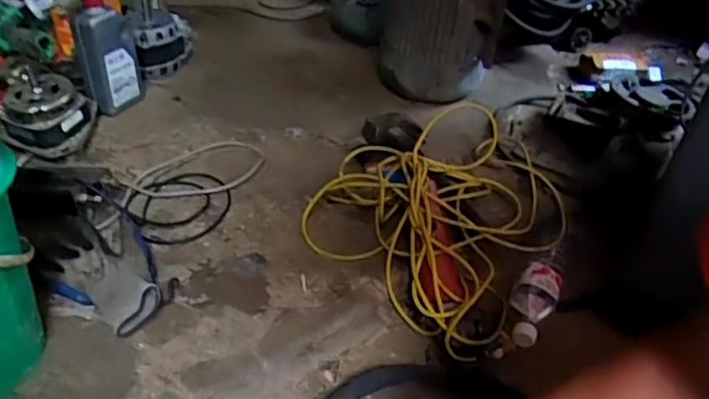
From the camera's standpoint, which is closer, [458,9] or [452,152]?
[458,9]

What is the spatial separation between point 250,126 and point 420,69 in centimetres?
28.2

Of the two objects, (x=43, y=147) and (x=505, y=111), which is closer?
(x=43, y=147)

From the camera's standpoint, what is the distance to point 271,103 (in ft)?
3.207

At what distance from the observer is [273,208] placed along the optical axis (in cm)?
91.6

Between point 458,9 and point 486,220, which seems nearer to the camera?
point 458,9

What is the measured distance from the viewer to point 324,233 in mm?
904

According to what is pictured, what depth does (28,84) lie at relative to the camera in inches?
31.59

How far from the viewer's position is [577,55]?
3.270ft

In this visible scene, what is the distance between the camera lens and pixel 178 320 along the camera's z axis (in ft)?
2.477

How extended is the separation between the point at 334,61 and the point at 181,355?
1.651ft

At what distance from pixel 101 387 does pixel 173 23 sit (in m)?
0.508

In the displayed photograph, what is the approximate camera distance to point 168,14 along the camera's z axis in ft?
2.823

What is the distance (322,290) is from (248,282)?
3.99 inches

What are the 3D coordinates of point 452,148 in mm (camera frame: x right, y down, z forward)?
(160, -83, 982)

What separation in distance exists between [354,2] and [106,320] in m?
0.533

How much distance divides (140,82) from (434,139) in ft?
1.500

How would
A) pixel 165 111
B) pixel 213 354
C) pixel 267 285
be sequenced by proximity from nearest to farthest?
pixel 213 354
pixel 267 285
pixel 165 111

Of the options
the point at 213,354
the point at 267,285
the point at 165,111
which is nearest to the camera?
the point at 213,354

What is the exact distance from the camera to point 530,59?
97.5 centimetres

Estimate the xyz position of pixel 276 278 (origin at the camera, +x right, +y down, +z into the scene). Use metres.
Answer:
(-0.107, 0.109, 0.832)

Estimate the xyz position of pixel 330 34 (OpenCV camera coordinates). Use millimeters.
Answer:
(-37, -254, 929)

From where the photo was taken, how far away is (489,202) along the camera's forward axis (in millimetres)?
918
